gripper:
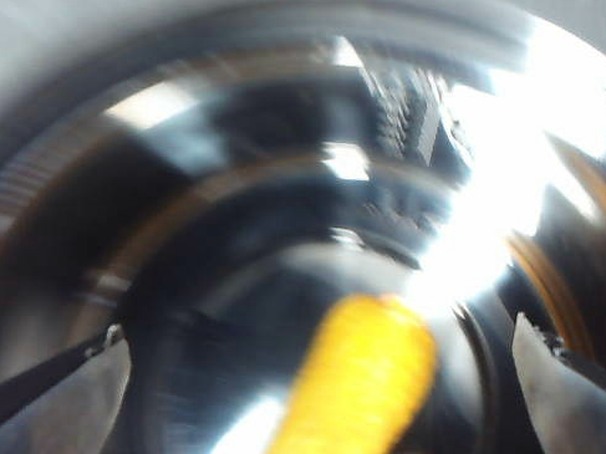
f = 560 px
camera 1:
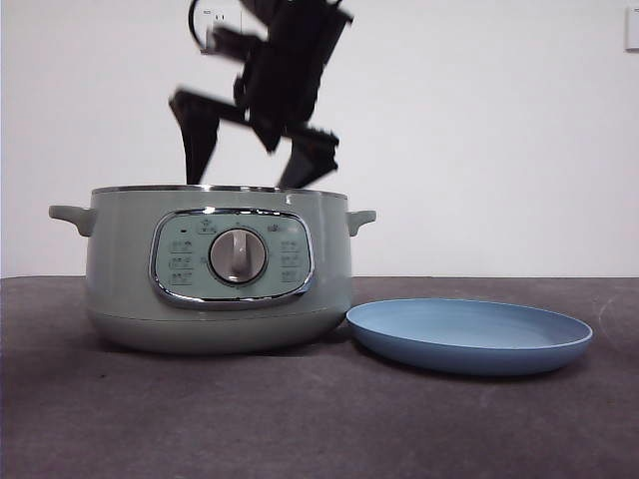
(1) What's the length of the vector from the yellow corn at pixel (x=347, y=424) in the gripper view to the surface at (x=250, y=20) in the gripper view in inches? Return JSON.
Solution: {"answer_in": 5.0}
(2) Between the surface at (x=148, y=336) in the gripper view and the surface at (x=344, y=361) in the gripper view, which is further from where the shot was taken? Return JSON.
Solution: {"answer": "surface at (x=148, y=336) in the gripper view"}
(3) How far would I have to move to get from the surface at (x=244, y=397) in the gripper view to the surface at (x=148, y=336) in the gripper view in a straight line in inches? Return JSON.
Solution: {"answer_in": 1.8}
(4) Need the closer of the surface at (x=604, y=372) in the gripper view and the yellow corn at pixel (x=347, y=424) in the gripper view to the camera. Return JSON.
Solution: {"answer": "surface at (x=604, y=372) in the gripper view"}
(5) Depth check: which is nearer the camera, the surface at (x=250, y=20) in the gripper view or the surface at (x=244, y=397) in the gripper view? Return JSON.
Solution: {"answer": "surface at (x=250, y=20) in the gripper view"}
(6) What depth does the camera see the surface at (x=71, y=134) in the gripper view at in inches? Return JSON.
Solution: {"answer_in": 6.9}
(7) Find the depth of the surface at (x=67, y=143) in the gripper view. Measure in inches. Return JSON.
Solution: {"answer_in": 6.9}
